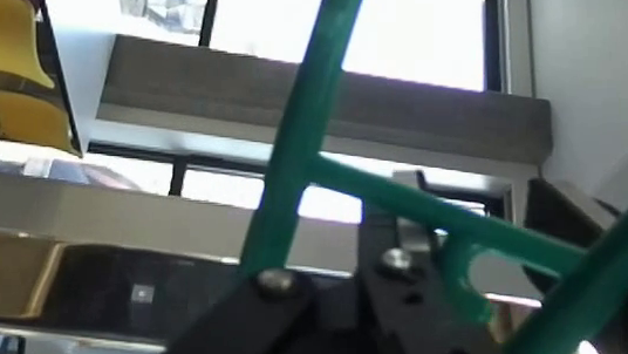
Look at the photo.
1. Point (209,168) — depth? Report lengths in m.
~3.953 metres
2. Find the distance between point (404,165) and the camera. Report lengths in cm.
~385.2 centimetres
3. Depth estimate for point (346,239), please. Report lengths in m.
~3.589 metres
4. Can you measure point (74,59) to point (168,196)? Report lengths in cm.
~89.7 centimetres
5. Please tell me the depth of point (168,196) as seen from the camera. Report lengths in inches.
~141.0 inches
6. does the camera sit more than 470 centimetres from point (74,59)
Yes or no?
no
